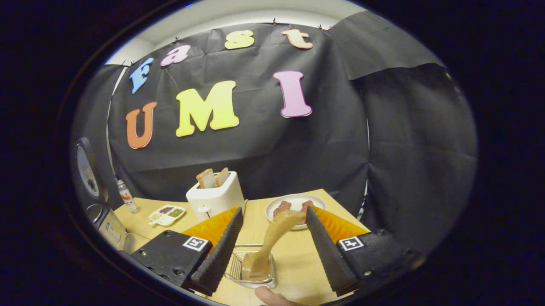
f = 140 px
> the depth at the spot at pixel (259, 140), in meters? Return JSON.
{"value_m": 0.640}
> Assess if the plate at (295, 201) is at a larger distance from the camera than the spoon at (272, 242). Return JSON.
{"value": true}
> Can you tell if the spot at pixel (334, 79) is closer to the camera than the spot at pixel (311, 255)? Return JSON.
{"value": false}
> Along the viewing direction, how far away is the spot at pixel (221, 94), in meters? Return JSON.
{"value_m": 0.595}
